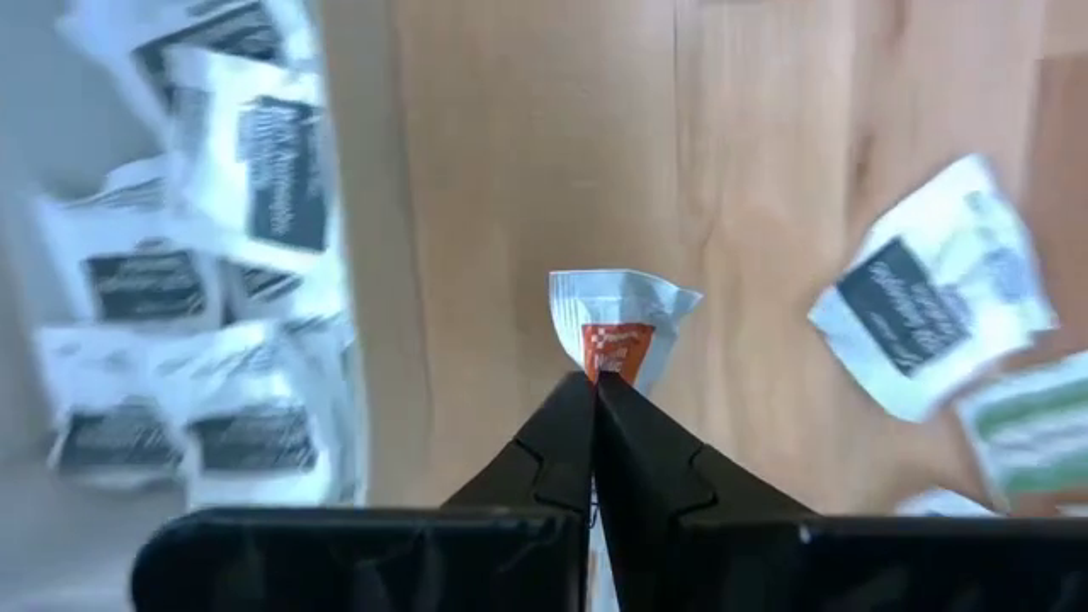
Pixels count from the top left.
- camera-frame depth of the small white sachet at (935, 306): 14.6 cm
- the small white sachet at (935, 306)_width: 5.6 cm
